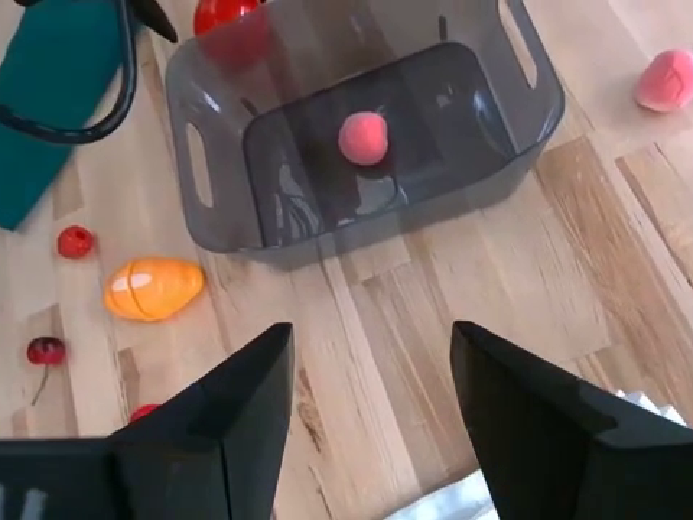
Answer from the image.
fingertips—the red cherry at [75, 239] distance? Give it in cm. about 31.9 cm
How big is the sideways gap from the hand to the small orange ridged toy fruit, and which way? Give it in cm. left by 12.8 cm
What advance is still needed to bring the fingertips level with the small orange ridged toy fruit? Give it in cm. about 18.7 cm
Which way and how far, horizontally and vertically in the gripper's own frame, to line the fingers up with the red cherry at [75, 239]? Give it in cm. left by 20.6 cm; down by 5.2 cm
